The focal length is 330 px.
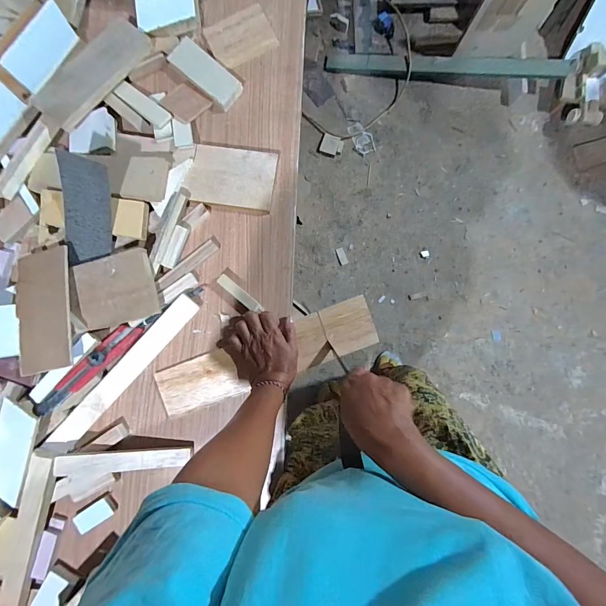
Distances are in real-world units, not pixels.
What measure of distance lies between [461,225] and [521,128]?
0.445 metres

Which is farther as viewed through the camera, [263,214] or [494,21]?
[494,21]

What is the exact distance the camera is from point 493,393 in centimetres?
121.4

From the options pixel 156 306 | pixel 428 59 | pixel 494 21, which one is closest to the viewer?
pixel 156 306

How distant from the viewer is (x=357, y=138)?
131.3cm

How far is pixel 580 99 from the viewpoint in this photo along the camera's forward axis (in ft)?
4.024

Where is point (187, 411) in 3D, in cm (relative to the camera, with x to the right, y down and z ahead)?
(-17.4, 16.4, 49.2)

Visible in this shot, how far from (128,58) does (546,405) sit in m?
1.530

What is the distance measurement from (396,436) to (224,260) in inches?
13.68

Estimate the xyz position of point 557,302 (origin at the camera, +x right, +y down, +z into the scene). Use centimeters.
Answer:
(93.4, 0.1, 126.5)

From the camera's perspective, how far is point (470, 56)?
1248mm

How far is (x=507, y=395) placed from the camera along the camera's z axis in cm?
121.4

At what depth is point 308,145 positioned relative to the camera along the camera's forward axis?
4.236 feet

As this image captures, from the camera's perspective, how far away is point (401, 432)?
31.2 cm

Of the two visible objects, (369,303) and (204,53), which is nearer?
(204,53)

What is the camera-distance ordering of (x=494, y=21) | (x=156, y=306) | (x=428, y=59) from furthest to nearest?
(x=428, y=59), (x=494, y=21), (x=156, y=306)

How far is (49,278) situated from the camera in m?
0.461

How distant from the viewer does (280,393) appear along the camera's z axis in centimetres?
43.3

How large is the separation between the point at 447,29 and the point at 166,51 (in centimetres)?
128.3

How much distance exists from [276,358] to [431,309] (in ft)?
3.137

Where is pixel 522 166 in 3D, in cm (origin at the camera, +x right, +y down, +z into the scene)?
(83.1, -51.8, 131.5)

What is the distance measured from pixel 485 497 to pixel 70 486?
0.545 meters
